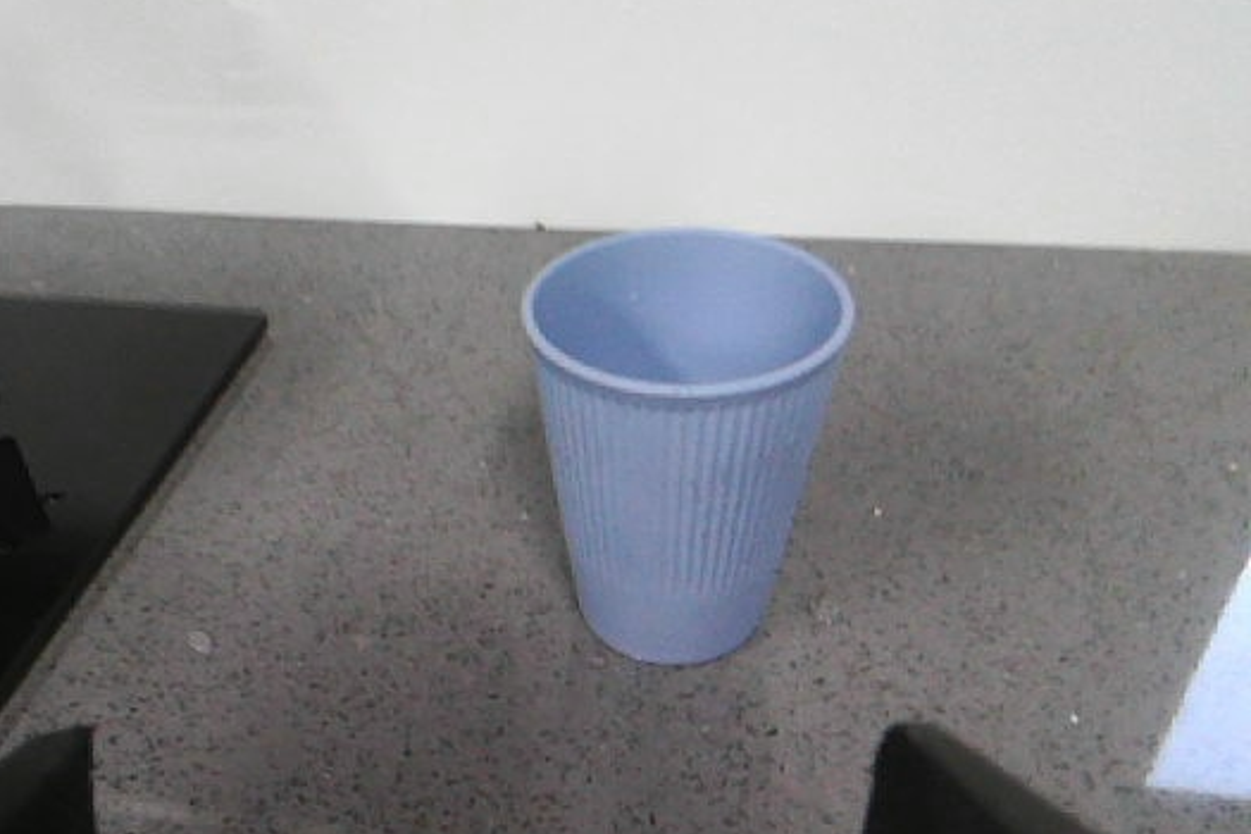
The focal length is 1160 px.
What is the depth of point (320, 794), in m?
0.314
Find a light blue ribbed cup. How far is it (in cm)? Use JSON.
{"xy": [687, 341], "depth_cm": 32.4}
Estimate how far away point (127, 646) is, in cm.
36.2
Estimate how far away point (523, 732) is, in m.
0.325
